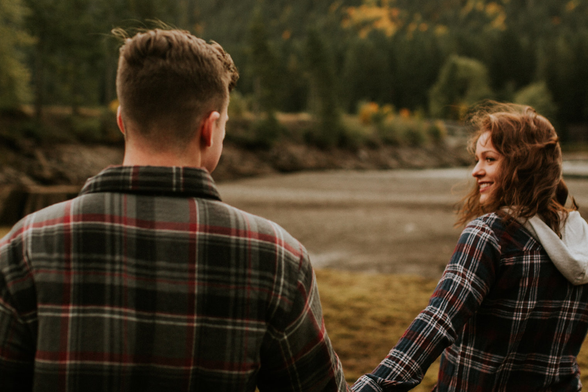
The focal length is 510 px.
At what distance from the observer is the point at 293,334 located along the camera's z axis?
1338 mm

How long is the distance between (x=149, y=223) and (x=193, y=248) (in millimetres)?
118

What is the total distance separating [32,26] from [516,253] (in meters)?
37.8

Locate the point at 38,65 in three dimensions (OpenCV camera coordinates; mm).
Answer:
(-16964, -8668, 33375)

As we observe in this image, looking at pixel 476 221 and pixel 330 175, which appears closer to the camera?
pixel 476 221

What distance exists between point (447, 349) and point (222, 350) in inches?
44.1

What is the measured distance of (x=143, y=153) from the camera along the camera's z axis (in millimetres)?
1304

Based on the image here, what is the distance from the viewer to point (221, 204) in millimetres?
1271

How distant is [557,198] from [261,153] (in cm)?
4126

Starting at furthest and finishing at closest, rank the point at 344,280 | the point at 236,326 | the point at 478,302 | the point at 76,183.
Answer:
the point at 76,183 → the point at 344,280 → the point at 478,302 → the point at 236,326

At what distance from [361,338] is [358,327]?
1.08 ft

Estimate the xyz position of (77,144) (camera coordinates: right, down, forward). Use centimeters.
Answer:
(-1353, -323, 3176)

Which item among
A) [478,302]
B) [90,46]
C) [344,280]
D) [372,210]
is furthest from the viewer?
[90,46]

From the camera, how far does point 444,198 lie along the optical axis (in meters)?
23.8

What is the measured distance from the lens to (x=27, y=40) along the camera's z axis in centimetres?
2412

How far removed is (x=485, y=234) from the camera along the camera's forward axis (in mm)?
1840

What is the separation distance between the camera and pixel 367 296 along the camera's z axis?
683 cm

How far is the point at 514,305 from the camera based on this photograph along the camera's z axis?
1836 mm

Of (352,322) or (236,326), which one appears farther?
(352,322)

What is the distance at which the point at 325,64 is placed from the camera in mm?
48770

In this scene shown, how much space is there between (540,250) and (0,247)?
5.56ft

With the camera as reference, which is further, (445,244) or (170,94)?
(445,244)

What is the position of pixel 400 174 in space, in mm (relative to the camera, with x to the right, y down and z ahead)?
(8703, -1828, 42204)
